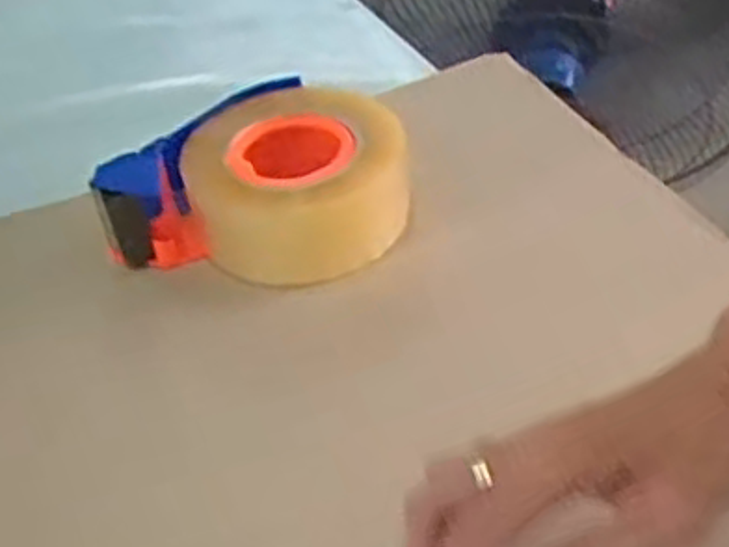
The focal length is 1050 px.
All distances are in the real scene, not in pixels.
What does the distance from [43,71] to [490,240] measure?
38.0cm

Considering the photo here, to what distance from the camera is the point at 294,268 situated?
1.892 ft

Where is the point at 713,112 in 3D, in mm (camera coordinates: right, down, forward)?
(345, -159, 1044)

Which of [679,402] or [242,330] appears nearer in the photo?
[679,402]

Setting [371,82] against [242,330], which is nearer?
[242,330]

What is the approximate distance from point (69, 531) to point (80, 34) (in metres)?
0.455

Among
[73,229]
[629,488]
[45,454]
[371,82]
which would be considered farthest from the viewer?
[371,82]

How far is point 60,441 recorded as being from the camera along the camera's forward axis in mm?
559

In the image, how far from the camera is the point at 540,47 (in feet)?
3.167

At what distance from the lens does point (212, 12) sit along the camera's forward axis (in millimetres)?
850

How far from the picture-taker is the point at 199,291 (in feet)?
1.964

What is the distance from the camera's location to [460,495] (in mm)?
358

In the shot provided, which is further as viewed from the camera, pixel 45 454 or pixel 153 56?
pixel 153 56

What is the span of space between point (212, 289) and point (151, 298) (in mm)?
35

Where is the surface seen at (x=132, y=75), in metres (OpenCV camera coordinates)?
(-0.170, -0.146, 0.775)

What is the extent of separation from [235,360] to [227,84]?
10.13 inches

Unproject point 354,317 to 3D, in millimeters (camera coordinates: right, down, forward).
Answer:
(-6, 25, 602)

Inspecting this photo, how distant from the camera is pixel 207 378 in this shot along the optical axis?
0.575 m

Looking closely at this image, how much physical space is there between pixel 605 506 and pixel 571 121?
1.262 ft

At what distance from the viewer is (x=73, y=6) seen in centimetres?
90.2

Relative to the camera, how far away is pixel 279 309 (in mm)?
592

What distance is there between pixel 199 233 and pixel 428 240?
14.4cm

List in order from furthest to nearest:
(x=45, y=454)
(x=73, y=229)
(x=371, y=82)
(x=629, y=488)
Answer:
(x=371, y=82) → (x=73, y=229) → (x=45, y=454) → (x=629, y=488)
